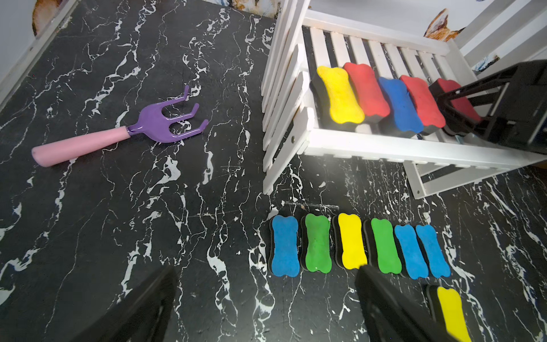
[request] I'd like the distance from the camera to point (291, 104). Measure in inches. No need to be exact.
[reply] 7
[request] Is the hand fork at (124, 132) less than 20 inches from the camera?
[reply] yes
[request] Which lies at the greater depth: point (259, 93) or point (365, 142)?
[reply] point (259, 93)
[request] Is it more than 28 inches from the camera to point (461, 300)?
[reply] no
